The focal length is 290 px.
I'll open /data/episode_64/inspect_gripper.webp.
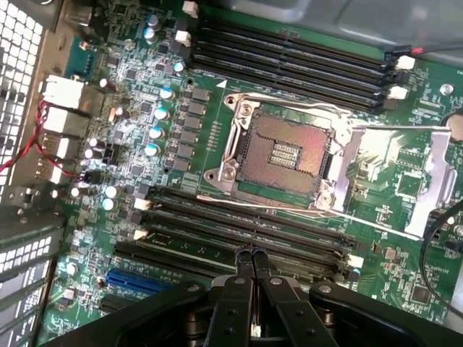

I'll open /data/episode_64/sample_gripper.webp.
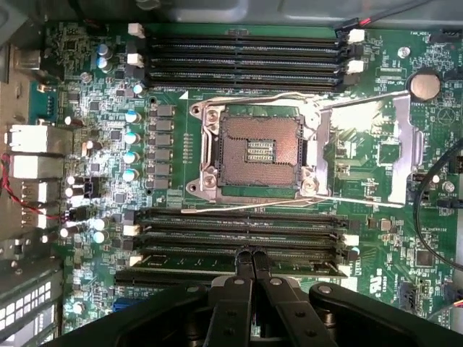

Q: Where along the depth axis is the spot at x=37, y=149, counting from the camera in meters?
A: The camera is 0.179 m from the spot at x=37, y=149.
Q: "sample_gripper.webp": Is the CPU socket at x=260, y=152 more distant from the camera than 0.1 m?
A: Yes
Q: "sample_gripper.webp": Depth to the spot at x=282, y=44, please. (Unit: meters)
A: Depth: 0.200 m.
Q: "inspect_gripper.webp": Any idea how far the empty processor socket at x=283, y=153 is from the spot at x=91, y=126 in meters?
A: Around 0.141 m.
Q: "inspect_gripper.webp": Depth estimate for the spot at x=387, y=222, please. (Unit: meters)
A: 0.202 m.
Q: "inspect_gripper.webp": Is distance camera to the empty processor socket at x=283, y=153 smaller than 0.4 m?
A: Yes
